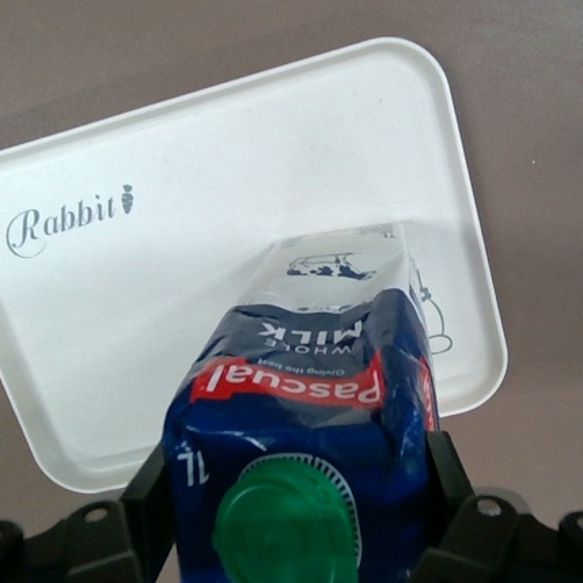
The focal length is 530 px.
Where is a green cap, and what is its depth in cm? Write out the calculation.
Pixel: (286, 525)
Edge pixels: (216, 519), (352, 519)
Apparent span = 352 - 216 = 136 px
Real span ≈ 3.0 cm
Distance from the camera = focal length · real span / apparent span = 530 · 3.0 / 136 = 11.7 cm
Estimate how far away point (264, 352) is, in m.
0.15
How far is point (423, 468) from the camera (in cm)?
12.6
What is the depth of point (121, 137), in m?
0.30
